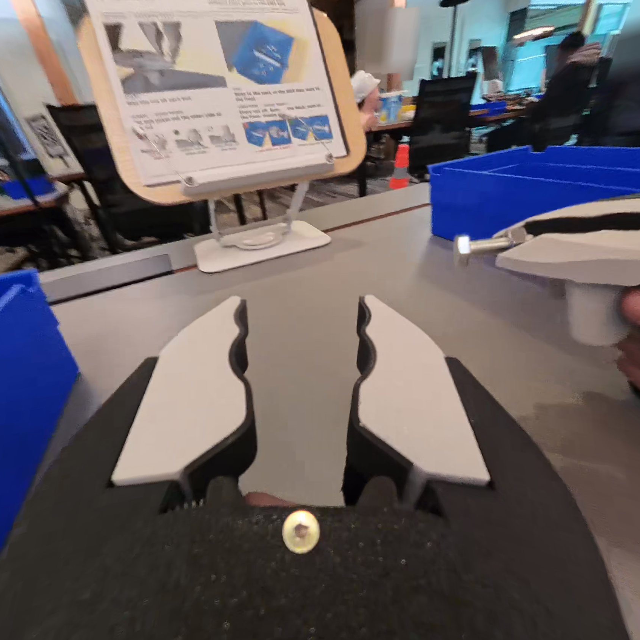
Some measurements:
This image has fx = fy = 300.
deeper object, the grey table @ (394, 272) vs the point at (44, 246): point at (44, 246)
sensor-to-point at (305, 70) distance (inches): 16.9
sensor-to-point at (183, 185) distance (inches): 14.4
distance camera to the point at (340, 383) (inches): 9.9
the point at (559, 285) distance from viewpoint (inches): 13.1
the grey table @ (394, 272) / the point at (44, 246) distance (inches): 102.3
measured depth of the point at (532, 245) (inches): 6.2
